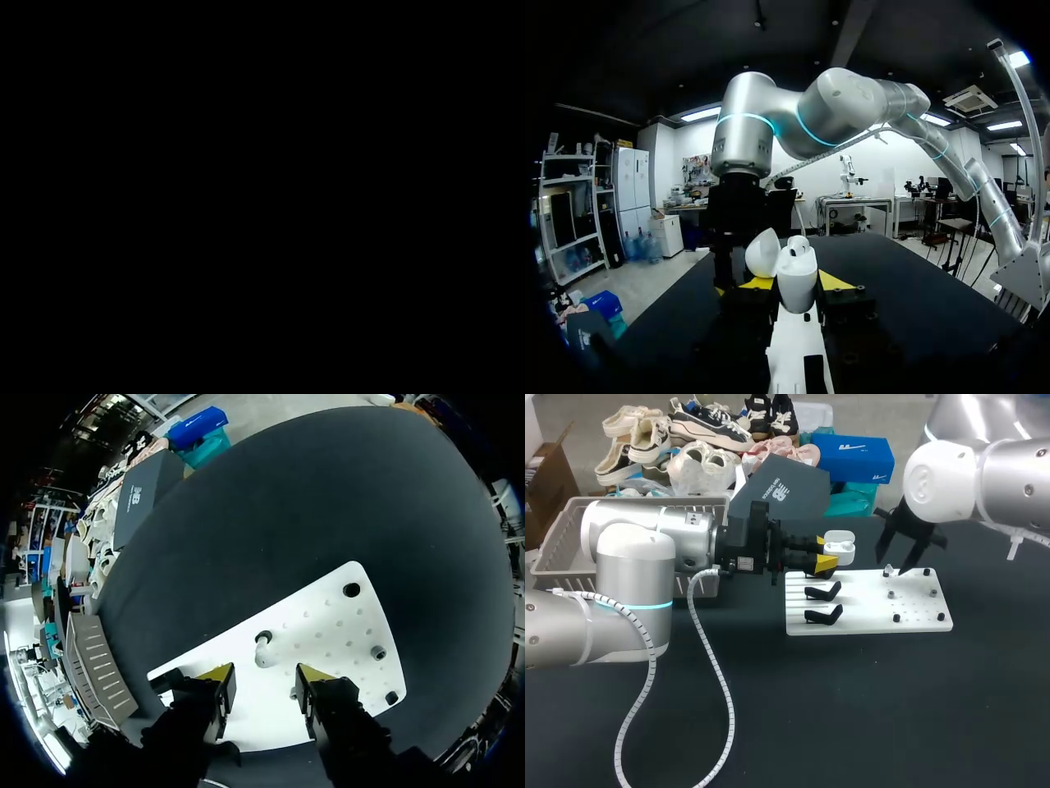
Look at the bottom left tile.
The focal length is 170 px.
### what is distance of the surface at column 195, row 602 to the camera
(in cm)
Roughly 16.9 centimeters.

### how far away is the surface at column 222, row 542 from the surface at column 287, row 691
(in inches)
Straight line: 6.0 inches.

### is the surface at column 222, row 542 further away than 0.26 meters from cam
No.

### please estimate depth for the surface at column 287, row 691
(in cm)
Close to 14.6 centimeters.

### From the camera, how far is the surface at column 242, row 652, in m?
Somewhere near 0.153 meters.

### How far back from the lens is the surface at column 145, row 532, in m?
Depth: 0.184 meters.

